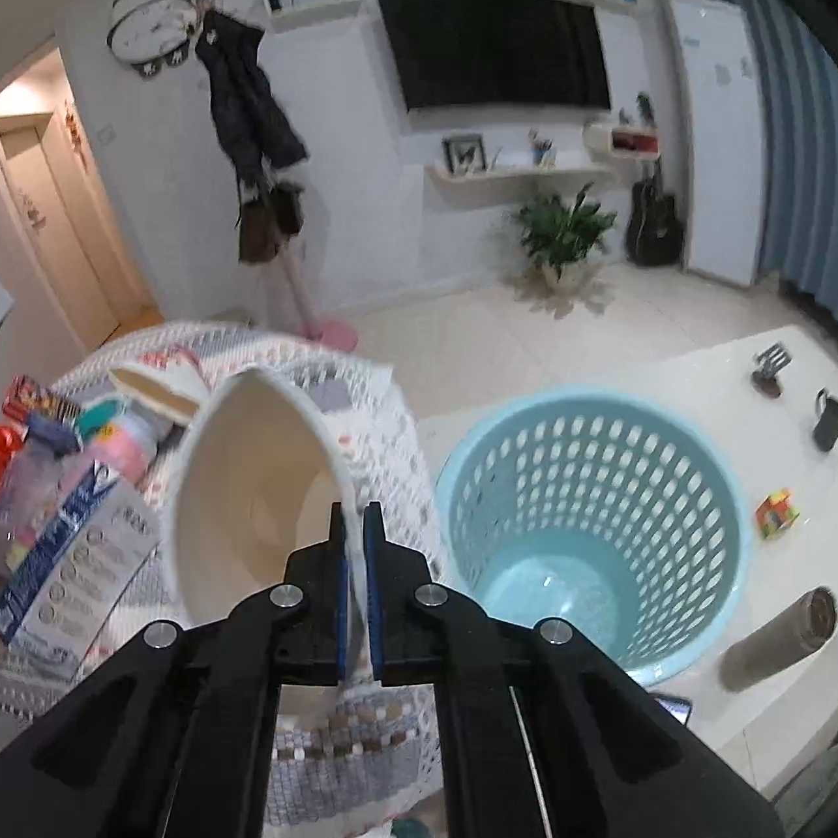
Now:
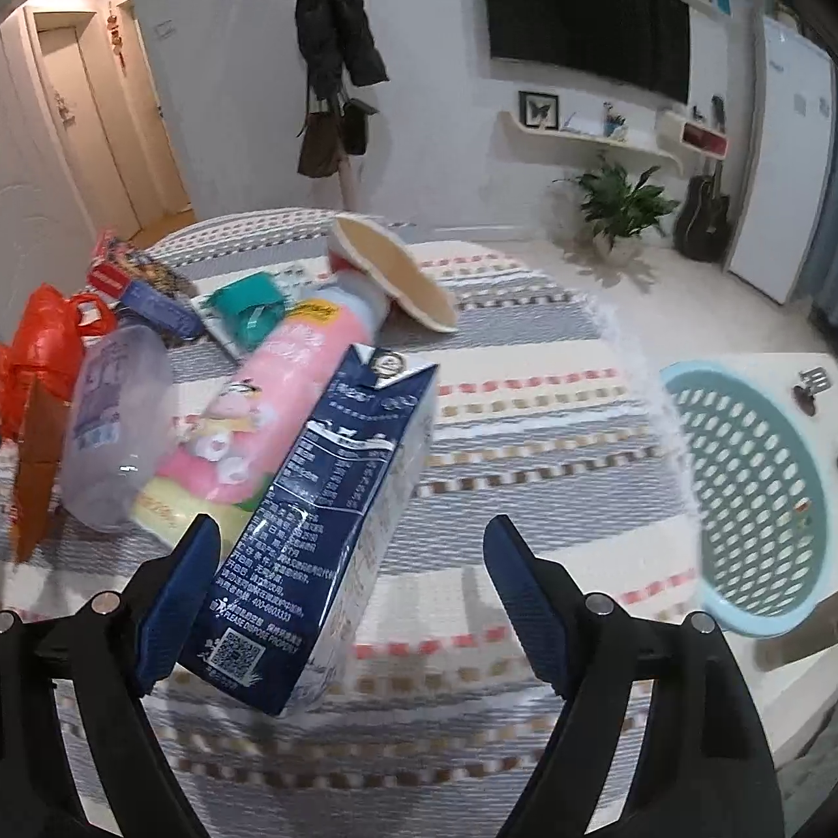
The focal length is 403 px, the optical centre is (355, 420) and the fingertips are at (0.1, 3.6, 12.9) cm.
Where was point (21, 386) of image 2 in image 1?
out of view
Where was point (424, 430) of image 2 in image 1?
[124, 515]
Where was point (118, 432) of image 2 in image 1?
[7, 516]
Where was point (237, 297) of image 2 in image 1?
[85, 422]
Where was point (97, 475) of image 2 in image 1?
out of view
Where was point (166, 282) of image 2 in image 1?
[58, 409]
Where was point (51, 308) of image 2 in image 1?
out of view
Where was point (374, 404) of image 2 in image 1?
[90, 502]
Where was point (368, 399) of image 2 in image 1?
[89, 499]
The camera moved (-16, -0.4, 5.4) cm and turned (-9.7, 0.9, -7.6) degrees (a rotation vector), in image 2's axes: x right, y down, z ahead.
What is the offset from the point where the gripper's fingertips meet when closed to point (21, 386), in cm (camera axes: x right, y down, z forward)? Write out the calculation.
In image 1: out of view, so can't triangulate
Depth by eye ~ 17.1 cm
Right of the camera ~ -19.2 cm
Down from the camera ~ -1.9 cm
Offset = (right, down, depth) - fingertips = (-19.2, -1.9, 17.1) - (0.1, 3.6, 12.9) = (-19.3, -5.5, 4.2) cm
Between the fingers? no
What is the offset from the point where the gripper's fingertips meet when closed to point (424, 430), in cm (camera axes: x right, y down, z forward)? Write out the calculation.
In image 1: (124, 515)
Lens distortion: too large to triangulate
Depth by eye ~ 15.6 cm
Right of the camera = (x - centre x) * depth / focal length = (424 - 355) * 15.6 / 403 = 2.7 cm
Down from the camera = (y - centre y) * depth / focal length = (430 - 420) * 15.6 / 403 = 0.4 cm
Offset = (right, down, depth) - fingertips = (2.7, 0.4, 15.6) - (0.1, 3.6, 12.9) = (2.6, -3.2, 2.7) cm
Between the fingers? no
